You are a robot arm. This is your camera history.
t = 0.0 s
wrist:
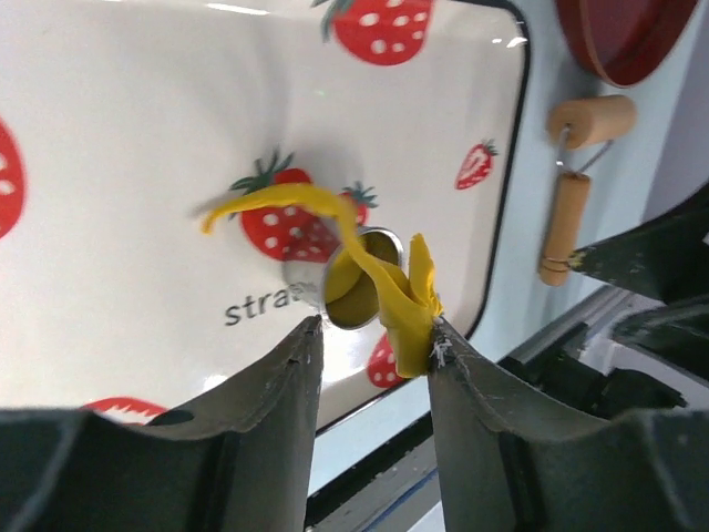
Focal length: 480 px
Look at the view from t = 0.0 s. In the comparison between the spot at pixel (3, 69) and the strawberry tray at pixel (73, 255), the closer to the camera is the spot at pixel (3, 69).
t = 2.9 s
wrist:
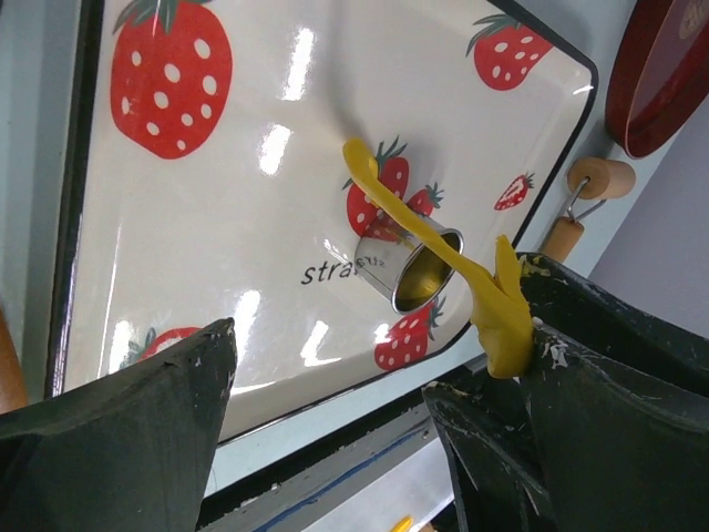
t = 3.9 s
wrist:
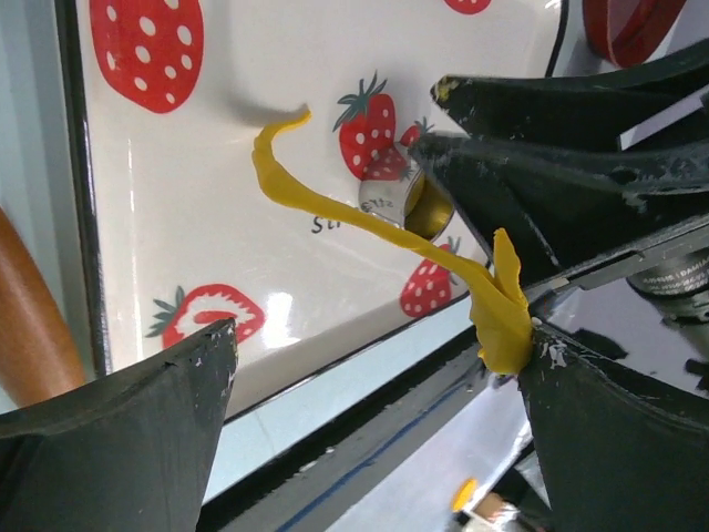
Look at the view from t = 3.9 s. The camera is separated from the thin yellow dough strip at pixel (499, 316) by 12.9 cm.
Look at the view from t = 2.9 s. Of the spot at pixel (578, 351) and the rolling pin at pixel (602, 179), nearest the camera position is the spot at pixel (578, 351).
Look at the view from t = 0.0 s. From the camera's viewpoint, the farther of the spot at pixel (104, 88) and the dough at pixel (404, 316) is the spot at pixel (104, 88).
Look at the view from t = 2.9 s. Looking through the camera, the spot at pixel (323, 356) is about 32.5 cm away.
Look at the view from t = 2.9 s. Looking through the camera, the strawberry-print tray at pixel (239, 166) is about 19.4 cm away.
